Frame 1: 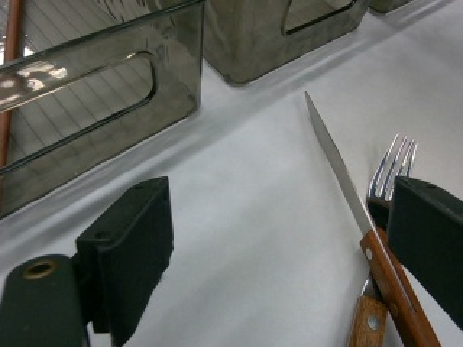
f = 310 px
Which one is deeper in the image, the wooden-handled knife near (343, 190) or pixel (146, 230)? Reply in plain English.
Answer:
Of pixel (146, 230) and the wooden-handled knife near (343, 190), the more distant from the viewpoint is the wooden-handled knife near (343, 190).
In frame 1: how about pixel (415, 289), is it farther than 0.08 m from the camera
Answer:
Yes
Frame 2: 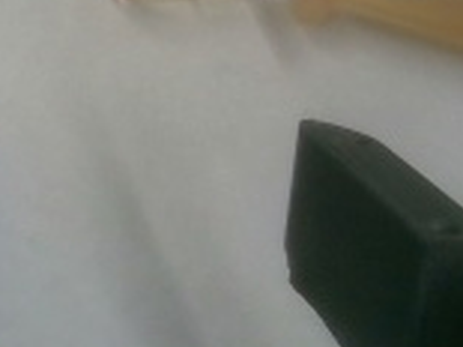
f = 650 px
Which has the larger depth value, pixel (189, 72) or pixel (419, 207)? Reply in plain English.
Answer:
Between pixel (419, 207) and pixel (189, 72), the one that lies farther from the camera is pixel (189, 72).
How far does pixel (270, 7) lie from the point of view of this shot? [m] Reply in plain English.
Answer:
The distance from the camera to pixel (270, 7) is 0.183 m.
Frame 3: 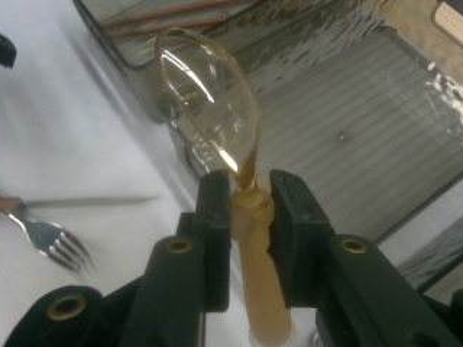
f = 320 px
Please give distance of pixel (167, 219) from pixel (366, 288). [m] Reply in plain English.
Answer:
Taking depth into account, pixel (167, 219) and pixel (366, 288) are 0.212 m apart.
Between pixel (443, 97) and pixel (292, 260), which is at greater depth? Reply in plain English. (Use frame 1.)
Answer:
Between pixel (292, 260) and pixel (443, 97), the one that lies farther from the camera is pixel (443, 97).
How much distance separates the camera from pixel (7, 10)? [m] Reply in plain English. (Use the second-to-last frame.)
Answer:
The camera depth at pixel (7, 10) is 0.166 m.
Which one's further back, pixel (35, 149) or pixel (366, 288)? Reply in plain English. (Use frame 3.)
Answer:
Ranking pixel (35, 149) and pixel (366, 288) by depth, the farther comes out as pixel (35, 149).
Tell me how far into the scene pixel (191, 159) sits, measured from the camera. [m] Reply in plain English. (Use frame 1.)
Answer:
Seen from the camera, pixel (191, 159) lies at a depth of 0.187 m.
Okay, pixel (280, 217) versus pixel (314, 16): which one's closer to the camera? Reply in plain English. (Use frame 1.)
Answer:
For pixel (280, 217) versus pixel (314, 16), closer to the camera is pixel (280, 217).
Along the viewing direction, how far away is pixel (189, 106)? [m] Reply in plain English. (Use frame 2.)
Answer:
The image puts pixel (189, 106) at a depth of 0.173 m.
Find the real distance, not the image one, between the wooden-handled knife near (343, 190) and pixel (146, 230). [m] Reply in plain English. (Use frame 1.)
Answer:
The segment joining the wooden-handled knife near (343, 190) and pixel (146, 230) has a length of 0.137 m.
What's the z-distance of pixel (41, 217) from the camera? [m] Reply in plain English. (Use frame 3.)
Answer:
The distance between the lens and pixel (41, 217) is 0.252 m.
